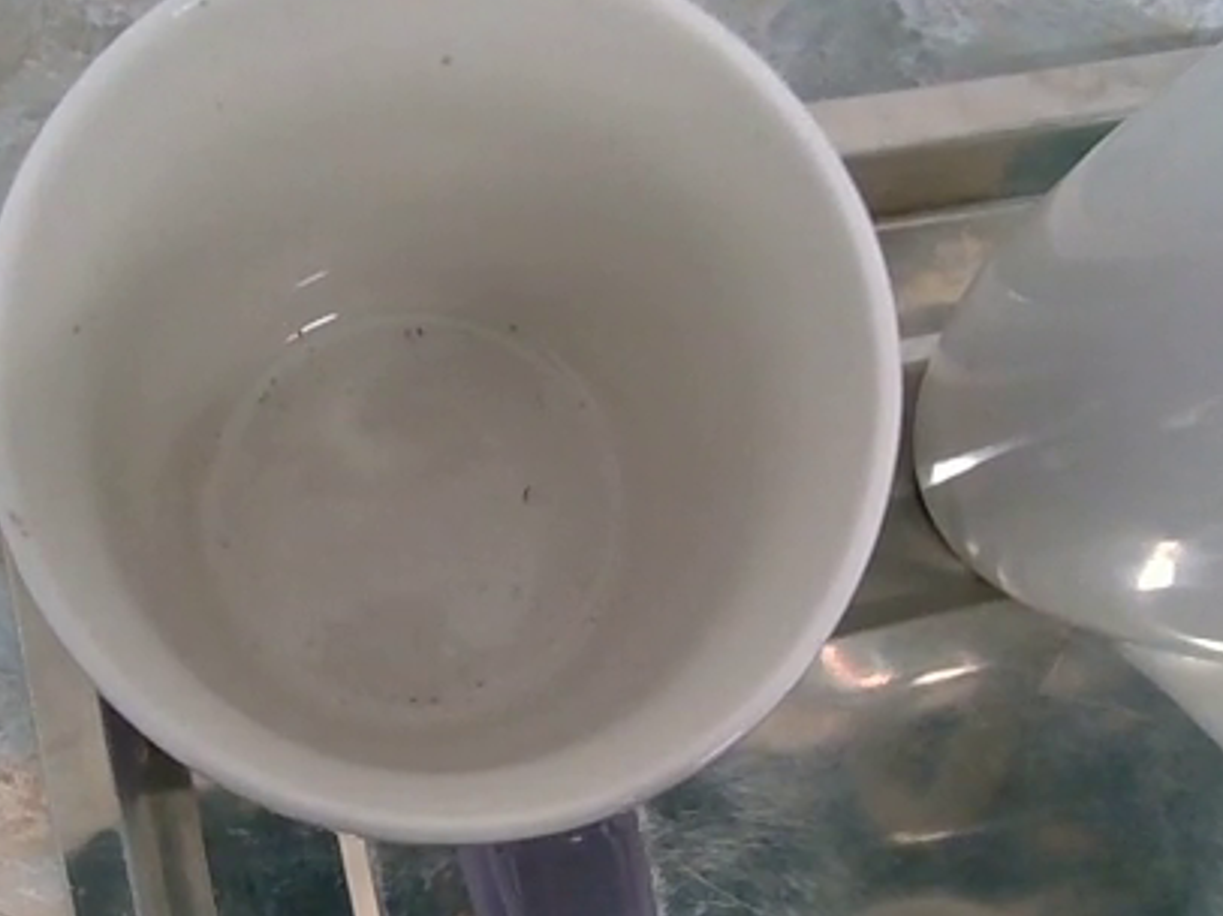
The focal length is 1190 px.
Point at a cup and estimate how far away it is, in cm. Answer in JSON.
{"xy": [438, 332], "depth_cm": 19.3}
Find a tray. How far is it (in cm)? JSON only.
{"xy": [1128, 818], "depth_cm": 20.5}
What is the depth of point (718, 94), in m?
0.115
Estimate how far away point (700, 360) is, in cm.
14.4
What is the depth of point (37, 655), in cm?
18.4
